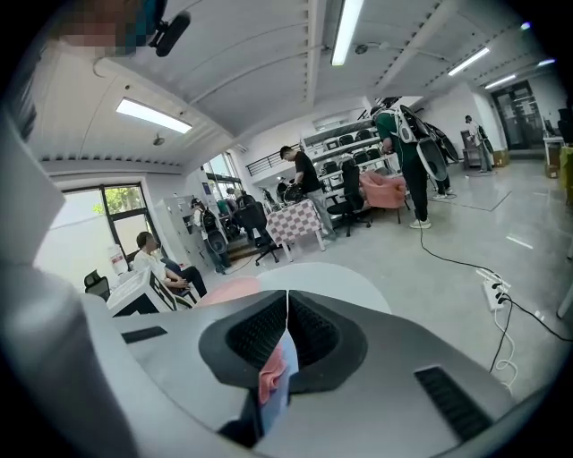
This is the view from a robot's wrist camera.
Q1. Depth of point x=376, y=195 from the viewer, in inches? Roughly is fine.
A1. approximately 71 in

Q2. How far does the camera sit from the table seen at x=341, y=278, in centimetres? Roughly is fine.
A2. approximately 32 cm

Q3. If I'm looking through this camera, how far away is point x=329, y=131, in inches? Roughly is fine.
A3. approximately 87 in

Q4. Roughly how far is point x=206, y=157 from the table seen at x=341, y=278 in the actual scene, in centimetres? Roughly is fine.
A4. approximately 389 cm

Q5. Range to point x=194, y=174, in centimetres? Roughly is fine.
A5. approximately 356 cm

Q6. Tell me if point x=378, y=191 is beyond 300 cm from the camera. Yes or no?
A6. no

